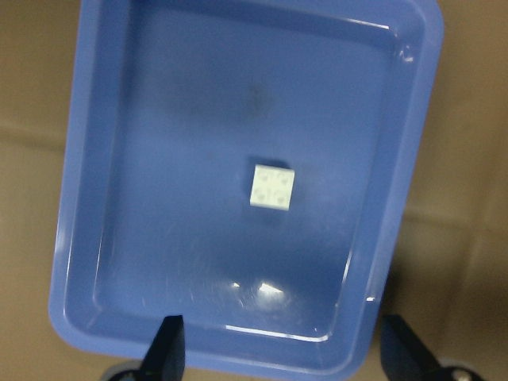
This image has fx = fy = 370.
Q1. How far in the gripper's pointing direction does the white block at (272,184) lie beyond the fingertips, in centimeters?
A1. ~14.7 centimeters.

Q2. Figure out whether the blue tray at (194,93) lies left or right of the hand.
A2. Left.

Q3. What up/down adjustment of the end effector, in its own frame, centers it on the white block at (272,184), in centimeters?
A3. 4.7 centimeters up.

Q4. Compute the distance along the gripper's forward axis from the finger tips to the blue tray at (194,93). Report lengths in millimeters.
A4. ~163 millimeters.

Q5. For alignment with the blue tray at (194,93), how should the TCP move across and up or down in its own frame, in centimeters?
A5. 6.5 centimeters left; 12.3 centimeters up.

